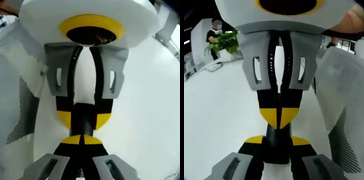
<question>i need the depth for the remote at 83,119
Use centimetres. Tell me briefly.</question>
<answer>Maybe 13.3 cm.</answer>
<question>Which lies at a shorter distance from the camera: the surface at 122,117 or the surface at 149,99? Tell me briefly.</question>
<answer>It's the surface at 122,117.</answer>
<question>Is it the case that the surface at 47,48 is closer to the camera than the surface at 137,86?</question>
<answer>Yes</answer>
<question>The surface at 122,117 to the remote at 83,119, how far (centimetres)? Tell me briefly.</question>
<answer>That's roughly 9.3 cm.</answer>
